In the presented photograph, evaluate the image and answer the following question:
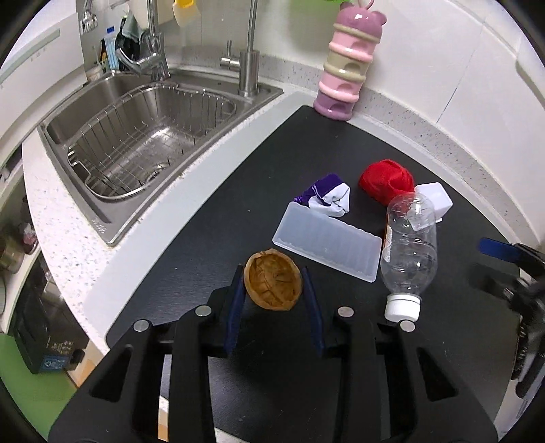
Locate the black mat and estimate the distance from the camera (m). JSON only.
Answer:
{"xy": [238, 204], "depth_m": 0.217}

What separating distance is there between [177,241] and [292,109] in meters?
0.287

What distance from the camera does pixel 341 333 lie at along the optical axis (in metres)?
0.068

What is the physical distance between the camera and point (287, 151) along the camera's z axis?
26.8cm

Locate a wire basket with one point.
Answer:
(150, 136)

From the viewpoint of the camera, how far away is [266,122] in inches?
11.79

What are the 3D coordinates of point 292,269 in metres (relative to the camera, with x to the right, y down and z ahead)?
(0.012, 0.028, 0.120)

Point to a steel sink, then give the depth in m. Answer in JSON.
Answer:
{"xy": [99, 218], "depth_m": 0.184}

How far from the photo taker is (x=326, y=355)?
2.50 inches

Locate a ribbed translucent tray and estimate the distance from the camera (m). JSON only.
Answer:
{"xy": [329, 245], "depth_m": 0.194}

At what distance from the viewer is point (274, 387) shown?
131mm

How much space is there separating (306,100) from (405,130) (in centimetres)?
21.3

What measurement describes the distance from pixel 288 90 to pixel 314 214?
0.313 meters

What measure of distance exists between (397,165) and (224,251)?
0.208 metres

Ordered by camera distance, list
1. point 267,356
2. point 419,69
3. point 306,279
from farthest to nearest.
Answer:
point 419,69 → point 267,356 → point 306,279

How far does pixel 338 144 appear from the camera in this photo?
0.291 m

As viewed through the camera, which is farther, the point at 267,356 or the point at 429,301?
the point at 429,301

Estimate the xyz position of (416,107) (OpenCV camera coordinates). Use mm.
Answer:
(284, -222, 293)

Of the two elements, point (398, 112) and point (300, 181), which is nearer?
point (300, 181)

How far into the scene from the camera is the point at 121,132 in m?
0.389

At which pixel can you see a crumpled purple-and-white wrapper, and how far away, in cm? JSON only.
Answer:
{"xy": [329, 199], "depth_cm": 19.8}

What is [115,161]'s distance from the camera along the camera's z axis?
15.44 inches
